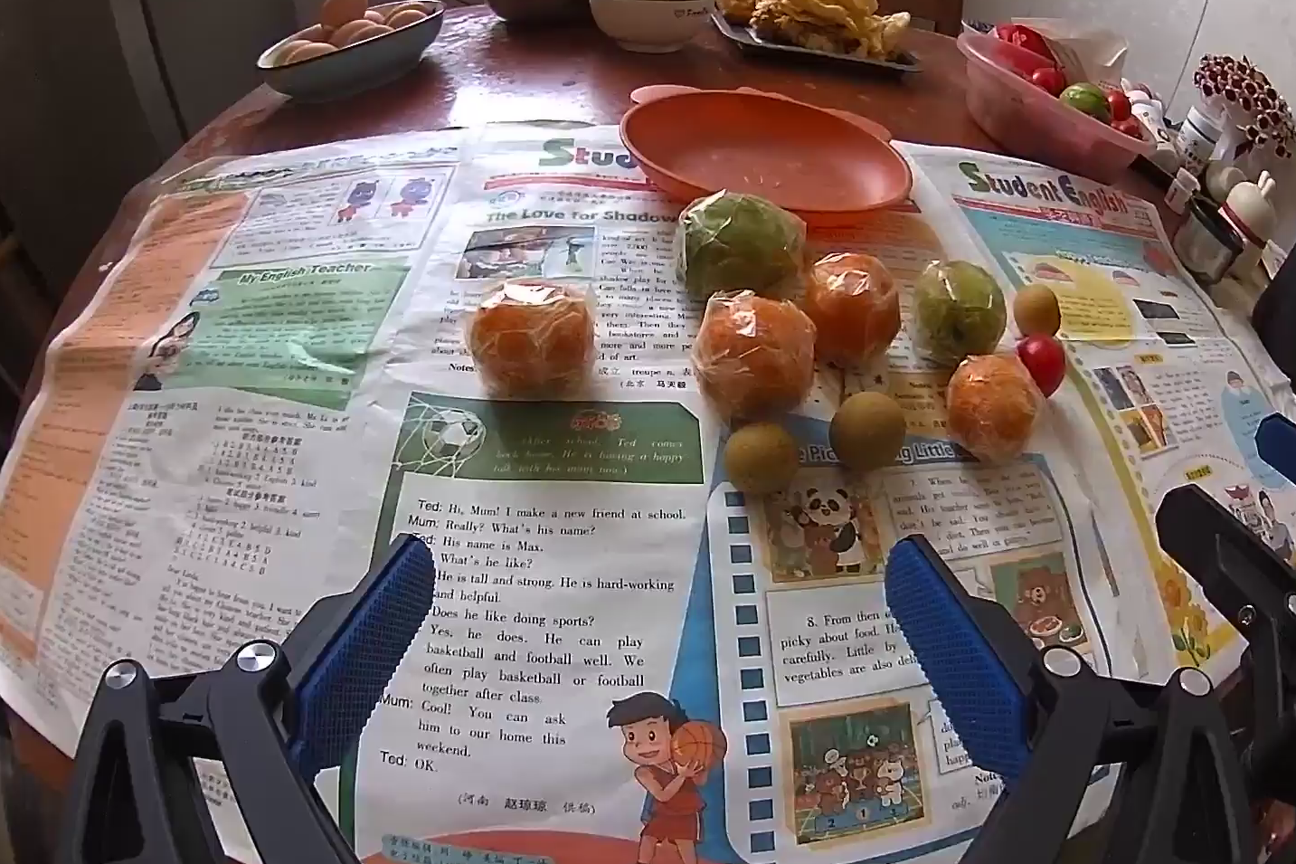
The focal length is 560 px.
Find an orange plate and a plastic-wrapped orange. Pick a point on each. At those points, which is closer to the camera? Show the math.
Orange plate: pixel (819, 162), depth ≈ 30.1 cm
Plastic-wrapped orange: pixel (849, 293), depth ≈ 18.3 cm
Depths: 18.3 < 30.1
Answer: plastic-wrapped orange
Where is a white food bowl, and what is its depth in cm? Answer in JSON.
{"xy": [654, 15], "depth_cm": 38.2}
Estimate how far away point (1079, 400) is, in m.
0.20
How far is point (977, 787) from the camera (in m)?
0.11
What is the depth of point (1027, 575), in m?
0.15
